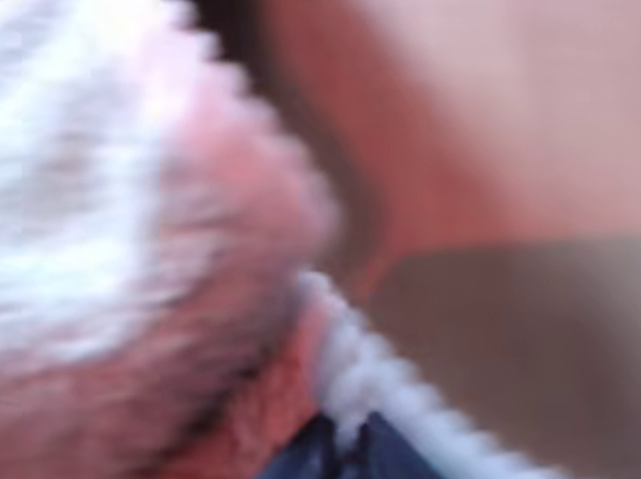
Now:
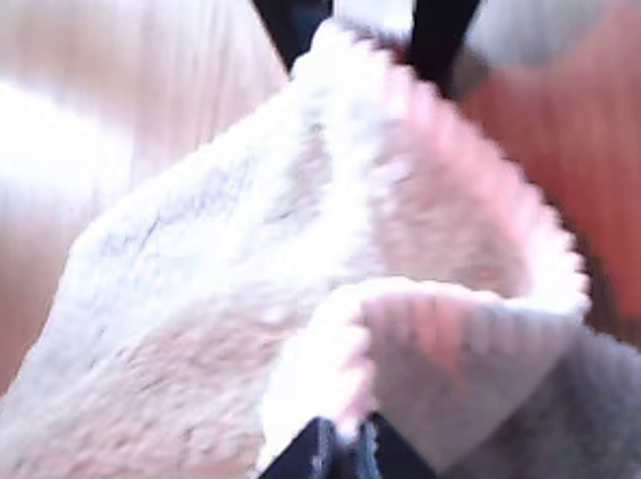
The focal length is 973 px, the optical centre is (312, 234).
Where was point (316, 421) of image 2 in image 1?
moved
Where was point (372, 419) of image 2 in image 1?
moved
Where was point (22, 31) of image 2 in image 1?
out of view
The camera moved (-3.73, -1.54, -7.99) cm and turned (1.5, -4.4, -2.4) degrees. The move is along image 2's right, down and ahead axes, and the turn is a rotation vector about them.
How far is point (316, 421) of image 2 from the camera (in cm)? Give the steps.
In image 1: it moved, so can't triangulate
Estimated depth ≈ 12.9 cm
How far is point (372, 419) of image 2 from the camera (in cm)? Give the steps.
In image 1: it moved, so can't triangulate
Estimated depth ≈ 12.8 cm
